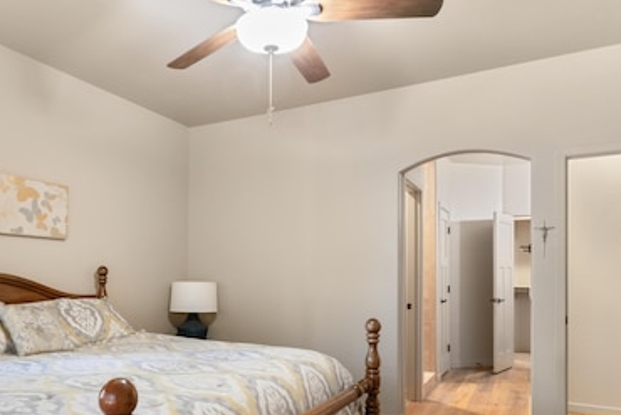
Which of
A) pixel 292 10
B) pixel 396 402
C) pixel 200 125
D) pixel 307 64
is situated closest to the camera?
pixel 292 10

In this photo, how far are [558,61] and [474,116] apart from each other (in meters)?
0.58

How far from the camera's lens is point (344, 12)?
2097 mm

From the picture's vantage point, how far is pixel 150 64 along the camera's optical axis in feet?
11.3

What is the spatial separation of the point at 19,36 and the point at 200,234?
7.55 feet

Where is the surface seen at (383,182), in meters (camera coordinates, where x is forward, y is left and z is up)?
(4.03, -0.55, 0.18)

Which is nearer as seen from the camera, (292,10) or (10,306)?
(292,10)

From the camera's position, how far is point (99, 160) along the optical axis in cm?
377

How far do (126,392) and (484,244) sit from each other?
6.39m

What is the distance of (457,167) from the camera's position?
6.83m

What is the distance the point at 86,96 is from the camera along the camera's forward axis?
3.69m

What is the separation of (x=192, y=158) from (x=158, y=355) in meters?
2.75

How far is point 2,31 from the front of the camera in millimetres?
2901

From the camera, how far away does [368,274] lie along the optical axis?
3982 mm

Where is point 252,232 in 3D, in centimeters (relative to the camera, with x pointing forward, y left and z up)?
(445, 55, -24)

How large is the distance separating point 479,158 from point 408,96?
110 inches

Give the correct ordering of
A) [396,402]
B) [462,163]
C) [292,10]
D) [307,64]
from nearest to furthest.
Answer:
[292,10] → [307,64] → [396,402] → [462,163]

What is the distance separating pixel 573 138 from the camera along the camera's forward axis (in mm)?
3553

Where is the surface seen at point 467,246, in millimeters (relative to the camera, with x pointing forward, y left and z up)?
(6770, -2016, -546)

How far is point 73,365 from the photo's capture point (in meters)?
2.09

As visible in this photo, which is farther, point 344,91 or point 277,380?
point 344,91

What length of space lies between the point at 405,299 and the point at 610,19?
2208 millimetres

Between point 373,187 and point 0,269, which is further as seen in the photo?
point 373,187
